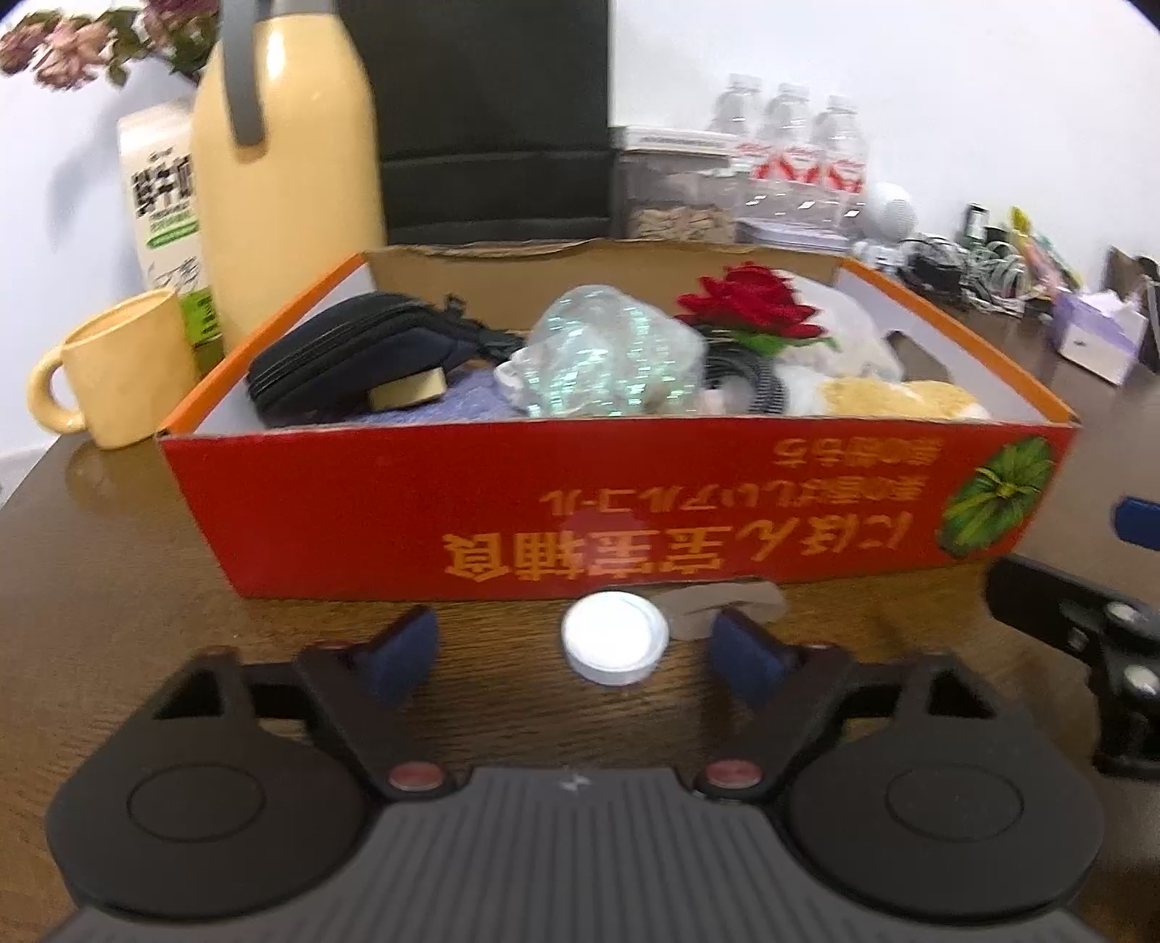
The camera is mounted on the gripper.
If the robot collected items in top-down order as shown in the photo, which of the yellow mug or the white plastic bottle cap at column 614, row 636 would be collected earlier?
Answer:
the yellow mug
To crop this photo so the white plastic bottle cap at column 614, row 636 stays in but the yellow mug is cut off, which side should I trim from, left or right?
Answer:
left
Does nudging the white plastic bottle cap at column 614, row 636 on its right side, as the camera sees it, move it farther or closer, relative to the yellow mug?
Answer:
closer
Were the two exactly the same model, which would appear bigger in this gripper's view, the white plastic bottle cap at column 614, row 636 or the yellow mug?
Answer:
the white plastic bottle cap
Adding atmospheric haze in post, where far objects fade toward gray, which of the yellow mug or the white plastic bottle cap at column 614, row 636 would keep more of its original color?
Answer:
the white plastic bottle cap
